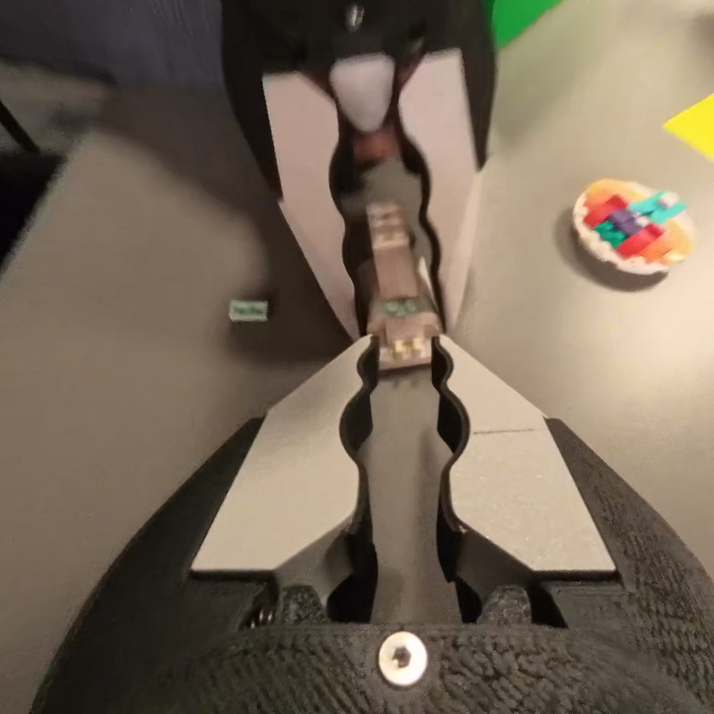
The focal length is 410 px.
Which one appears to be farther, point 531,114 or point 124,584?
point 531,114

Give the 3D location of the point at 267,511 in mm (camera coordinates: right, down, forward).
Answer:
(-15, 28, 75)

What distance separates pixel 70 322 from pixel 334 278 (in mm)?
118

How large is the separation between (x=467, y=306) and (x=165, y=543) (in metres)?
0.159

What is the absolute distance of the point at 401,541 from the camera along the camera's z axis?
5.62 inches

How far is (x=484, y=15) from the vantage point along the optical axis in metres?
0.145

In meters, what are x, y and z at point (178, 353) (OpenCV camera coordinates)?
(-0.073, 0.000, 0.184)

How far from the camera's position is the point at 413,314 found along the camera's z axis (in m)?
0.168

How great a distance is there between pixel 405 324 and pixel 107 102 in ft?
0.795

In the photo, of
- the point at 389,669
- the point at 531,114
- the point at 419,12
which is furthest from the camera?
the point at 531,114

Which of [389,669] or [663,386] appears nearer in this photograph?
[389,669]

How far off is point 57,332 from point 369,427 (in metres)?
0.154

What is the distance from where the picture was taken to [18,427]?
17.1 centimetres

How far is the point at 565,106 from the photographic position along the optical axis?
27.2 centimetres

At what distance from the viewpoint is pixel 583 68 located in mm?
295

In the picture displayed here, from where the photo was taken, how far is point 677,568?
0.056m

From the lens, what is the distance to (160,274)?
206 millimetres

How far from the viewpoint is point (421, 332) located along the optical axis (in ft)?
0.542

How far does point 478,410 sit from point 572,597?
4.5cm

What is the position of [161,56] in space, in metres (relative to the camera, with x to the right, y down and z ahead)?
(-0.110, -0.174, 0.264)

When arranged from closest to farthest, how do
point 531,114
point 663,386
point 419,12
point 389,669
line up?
point 389,669 < point 419,12 < point 663,386 < point 531,114
